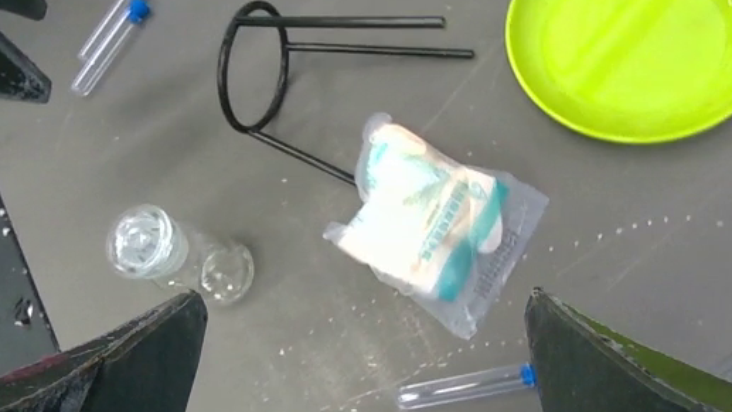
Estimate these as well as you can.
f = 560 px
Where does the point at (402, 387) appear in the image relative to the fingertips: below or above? below
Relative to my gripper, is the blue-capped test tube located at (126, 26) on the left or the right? left
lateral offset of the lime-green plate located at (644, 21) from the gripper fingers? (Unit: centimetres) right: 16.8
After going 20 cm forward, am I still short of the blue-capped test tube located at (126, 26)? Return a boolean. true
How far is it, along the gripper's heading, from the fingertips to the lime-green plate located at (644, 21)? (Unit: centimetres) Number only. 23.5
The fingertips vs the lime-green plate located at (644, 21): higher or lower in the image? lower
